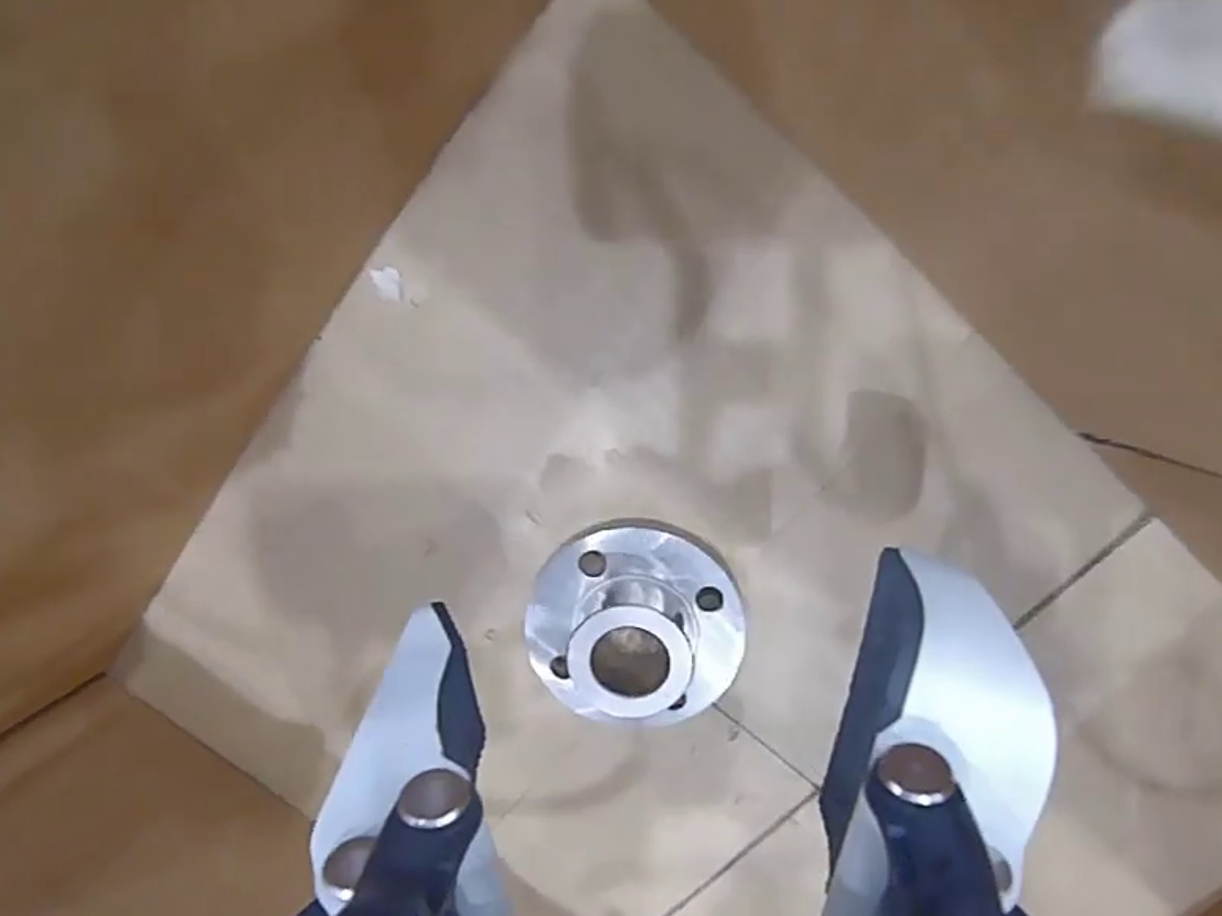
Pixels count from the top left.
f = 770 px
The range from the camera to the round silver metal flange is 18.9 cm.
The estimated width of the round silver metal flange is 5.6 cm.
